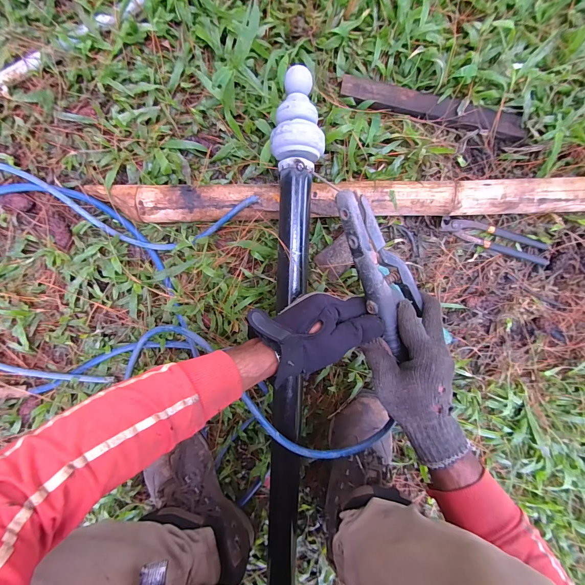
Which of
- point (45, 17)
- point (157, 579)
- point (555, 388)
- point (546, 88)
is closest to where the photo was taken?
point (157, 579)

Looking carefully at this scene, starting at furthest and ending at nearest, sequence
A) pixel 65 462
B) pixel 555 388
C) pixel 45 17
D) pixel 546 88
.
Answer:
1. pixel 555 388
2. pixel 546 88
3. pixel 45 17
4. pixel 65 462

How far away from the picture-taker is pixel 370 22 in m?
0.48

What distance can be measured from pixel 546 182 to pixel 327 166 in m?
0.36

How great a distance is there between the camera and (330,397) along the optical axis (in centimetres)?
53.6

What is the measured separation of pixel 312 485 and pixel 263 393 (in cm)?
19.6

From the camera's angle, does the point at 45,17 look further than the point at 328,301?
Yes

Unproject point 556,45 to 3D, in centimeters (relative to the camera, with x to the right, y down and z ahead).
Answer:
(43.0, -40.3, 49.7)

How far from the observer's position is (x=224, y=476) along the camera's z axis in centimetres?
53.0

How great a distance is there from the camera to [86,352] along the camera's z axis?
1.666 ft

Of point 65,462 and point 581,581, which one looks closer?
point 65,462

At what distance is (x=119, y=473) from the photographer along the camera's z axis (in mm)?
245

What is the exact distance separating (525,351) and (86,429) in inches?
26.51

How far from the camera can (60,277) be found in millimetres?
491

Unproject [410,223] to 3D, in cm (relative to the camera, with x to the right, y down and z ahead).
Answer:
(20.8, -12.3, 53.9)

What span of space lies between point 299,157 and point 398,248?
0.24m

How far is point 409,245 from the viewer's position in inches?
21.30

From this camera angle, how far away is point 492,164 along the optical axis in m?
0.53

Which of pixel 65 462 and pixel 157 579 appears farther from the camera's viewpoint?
pixel 157 579

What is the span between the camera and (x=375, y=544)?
11.83 inches

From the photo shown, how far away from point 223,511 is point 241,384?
0.26 m

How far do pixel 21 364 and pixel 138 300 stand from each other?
0.746 ft

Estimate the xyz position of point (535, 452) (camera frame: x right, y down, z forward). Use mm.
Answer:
(434, 286, 544)
